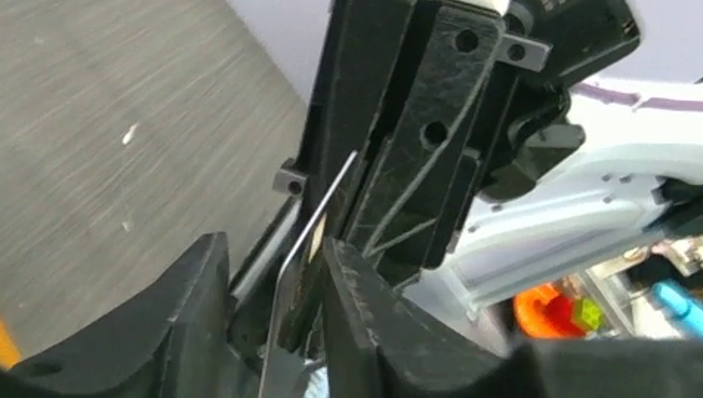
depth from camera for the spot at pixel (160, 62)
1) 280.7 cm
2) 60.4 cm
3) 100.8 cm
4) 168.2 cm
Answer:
2
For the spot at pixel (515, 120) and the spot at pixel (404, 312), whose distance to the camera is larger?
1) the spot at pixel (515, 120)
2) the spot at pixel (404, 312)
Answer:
1
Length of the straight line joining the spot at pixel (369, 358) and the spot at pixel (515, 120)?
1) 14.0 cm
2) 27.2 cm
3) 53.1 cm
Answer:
2
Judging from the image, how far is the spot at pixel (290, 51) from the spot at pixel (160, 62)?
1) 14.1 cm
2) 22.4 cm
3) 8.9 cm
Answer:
2
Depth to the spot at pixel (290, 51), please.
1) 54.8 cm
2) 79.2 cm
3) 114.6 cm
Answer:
2
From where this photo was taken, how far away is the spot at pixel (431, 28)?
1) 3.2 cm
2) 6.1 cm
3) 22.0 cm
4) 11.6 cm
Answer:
3
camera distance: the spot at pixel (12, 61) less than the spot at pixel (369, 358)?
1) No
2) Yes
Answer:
1
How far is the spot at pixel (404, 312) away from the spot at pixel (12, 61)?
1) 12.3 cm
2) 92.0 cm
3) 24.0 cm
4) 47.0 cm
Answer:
4
